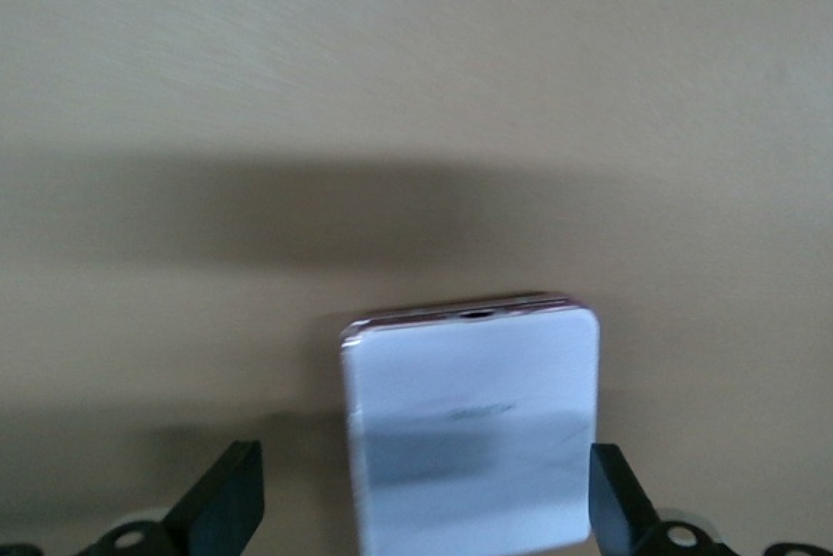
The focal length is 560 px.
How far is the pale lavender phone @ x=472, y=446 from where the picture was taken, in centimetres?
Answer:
Approximately 15.9 cm.
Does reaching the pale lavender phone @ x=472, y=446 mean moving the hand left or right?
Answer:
Right, no doubt.
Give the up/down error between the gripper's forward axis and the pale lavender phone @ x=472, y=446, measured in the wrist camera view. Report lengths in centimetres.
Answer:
Just 0.5 cm up.
